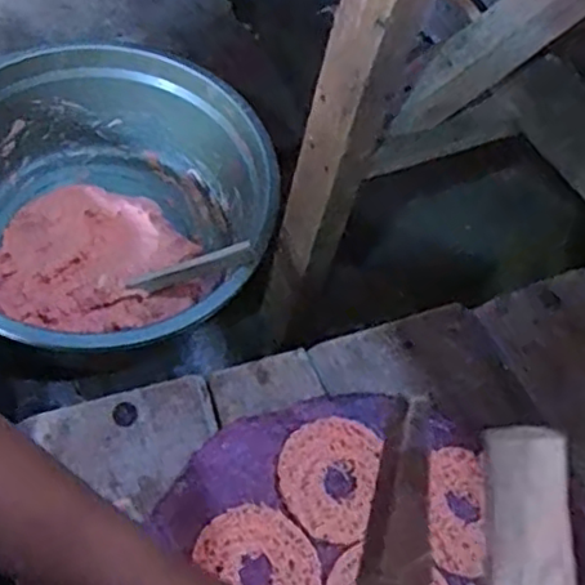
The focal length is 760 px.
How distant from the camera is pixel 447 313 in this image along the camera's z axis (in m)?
0.635

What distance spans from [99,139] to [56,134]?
6.2 cm

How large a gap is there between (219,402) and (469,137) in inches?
14.99

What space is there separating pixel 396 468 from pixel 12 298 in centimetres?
65.3

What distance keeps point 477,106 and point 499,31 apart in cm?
9.5

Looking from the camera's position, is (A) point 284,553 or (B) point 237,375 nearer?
(A) point 284,553

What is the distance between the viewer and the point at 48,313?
0.826 m

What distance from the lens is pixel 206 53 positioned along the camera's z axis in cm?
122.4

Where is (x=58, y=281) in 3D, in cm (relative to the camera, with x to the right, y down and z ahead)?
(-28.2, -1.2, 90.0)

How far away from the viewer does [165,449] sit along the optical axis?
1.798ft

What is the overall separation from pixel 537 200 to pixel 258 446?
29.82 inches

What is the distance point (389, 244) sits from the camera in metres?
1.067

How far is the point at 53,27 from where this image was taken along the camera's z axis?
1.230 m

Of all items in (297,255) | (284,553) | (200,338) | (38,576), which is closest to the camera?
(38,576)

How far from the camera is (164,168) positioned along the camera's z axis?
3.478 feet

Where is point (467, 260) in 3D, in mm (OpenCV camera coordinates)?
(233, -46, 1084)

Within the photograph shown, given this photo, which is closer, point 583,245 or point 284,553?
point 284,553

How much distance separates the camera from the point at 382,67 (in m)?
0.595

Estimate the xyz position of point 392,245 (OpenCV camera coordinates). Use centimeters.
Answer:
(13.3, -6.6, 106.7)

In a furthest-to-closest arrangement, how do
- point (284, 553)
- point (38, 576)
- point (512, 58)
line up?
point (512, 58) > point (284, 553) > point (38, 576)

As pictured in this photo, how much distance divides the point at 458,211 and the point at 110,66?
53.5 cm

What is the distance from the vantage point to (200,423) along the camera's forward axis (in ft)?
1.837

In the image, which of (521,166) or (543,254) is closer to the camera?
(543,254)
